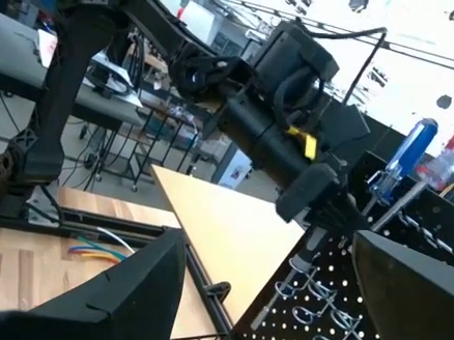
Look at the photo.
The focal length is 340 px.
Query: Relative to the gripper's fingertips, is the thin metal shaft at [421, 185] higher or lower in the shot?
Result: higher
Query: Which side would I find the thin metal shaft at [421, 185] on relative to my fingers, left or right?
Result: right
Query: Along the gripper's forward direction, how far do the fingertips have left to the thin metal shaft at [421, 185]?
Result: 21.7 centimeters
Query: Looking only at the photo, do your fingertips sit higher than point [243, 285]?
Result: yes
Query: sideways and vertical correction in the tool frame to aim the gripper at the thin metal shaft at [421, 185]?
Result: right 16.8 centimeters, down 5.8 centimeters
